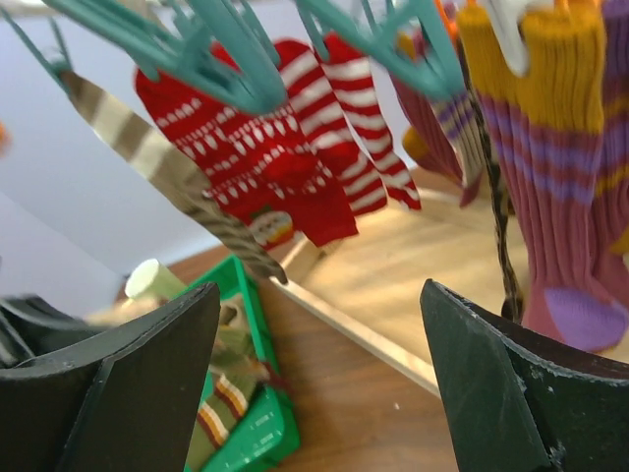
Q: Find any clipped socks. Give the pixel, then the depth in mm. Write 'NOT_FOUND' for anything that's not in the picture.
A: (265, 187), 442 mm
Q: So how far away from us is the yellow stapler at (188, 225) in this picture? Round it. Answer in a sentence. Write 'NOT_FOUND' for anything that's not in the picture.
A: NOT_FOUND
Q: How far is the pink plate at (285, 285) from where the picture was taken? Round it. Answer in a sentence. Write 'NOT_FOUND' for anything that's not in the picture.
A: NOT_FOUND
Q: Kindly provide the distance between the spot at pixel (544, 93) and the spot at pixel (397, 211). Roughly is fine. Tell me briefly.
A: approx 499 mm
